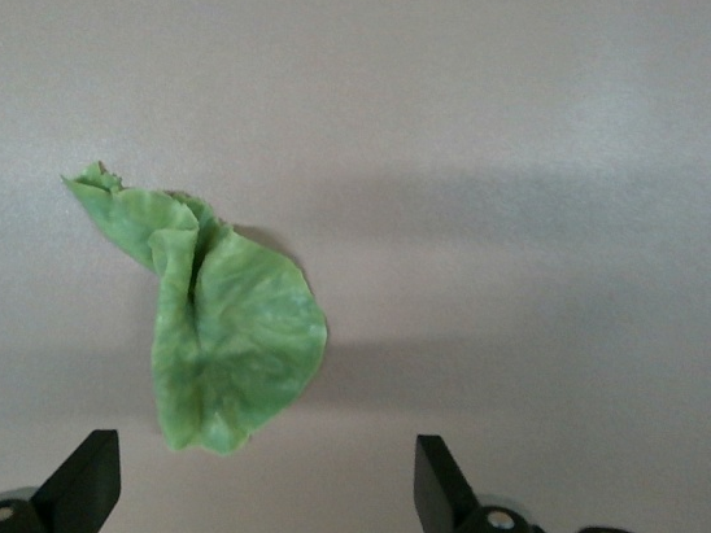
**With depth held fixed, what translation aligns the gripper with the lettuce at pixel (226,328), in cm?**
left 2.4; up 2.9

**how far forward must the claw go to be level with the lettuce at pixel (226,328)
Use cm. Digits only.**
7.0

